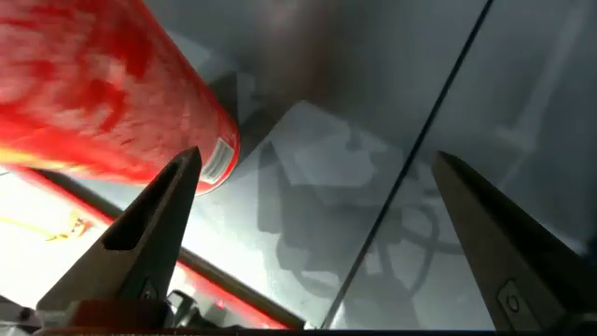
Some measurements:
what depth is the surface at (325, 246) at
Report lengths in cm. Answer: roughly 20cm
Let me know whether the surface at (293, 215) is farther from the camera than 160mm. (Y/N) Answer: Y
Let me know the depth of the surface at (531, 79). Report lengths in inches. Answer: roughly 9in
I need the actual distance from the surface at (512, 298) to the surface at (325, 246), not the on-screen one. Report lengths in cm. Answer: roughly 13cm
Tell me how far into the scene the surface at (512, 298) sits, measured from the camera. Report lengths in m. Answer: roughly 0.08m
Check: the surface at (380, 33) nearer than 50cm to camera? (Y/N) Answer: Y
